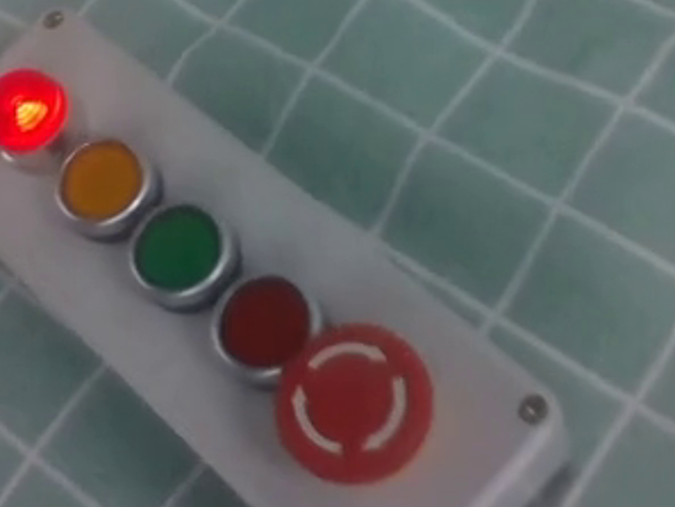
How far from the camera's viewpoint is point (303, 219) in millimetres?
387

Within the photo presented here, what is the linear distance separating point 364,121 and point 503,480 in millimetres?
159

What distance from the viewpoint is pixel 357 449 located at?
0.344 m

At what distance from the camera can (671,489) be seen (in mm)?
395

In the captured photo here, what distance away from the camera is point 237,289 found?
0.372m

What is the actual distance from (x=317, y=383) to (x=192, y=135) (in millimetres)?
95

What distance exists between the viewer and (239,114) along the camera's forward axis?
0.475 m

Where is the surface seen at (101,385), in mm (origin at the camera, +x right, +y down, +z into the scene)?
(-77, 43, 446)

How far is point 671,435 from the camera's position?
400 millimetres

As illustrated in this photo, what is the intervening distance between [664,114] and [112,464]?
206 mm

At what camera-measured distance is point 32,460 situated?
442mm

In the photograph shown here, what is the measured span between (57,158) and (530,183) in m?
0.149

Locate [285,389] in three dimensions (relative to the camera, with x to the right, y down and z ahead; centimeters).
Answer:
(-1.3, 3.5, 35.3)

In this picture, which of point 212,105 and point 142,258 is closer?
point 142,258

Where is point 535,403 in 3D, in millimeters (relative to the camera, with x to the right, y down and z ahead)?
(49, 37, 349)

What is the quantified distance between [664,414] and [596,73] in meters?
0.115

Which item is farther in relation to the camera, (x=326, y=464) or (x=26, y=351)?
(x=26, y=351)

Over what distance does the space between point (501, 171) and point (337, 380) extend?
0.122 meters

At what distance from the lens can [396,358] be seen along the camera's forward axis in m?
0.349

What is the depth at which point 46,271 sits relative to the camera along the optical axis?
39.7cm
